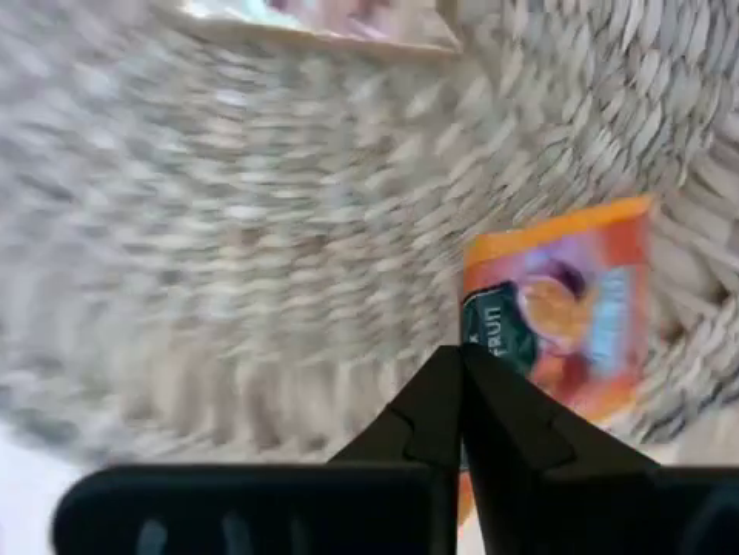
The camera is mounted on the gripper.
[request] How far does the camera sit from the woven mat at (199, 232), in centimeters?
[reply] 15.6
[request] How far does the camera sit from point (361, 296), in centimeters?
[reply] 15.6
[request] How far does the camera sit from point (624, 182), in centimeters?
[reply] 13.5
[request] How far does the camera sit from the orange sachet at (576, 315), in centimeters?
[reply] 13.7
[request] How far does the camera sit from point (667, 270), in centimeters?
[reply] 14.1
[request] How far does the camera sit from point (140, 483), in centimeters?
[reply] 3.7
[request] Please report the distance between the lens and point (487, 227). [centimeters]
[reply] 14.3
[request] Assess if point (194, 275) is at a larger distance from the camera than point (599, 241). True or false?
[reply] true
